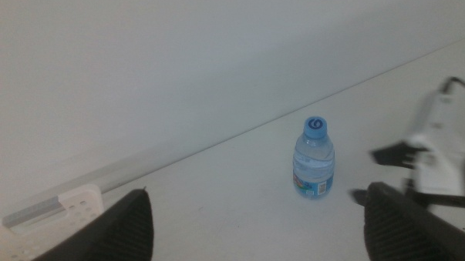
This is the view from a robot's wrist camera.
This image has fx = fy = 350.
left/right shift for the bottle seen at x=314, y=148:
9.2 centimetres right
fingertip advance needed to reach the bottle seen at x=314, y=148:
35.0 centimetres
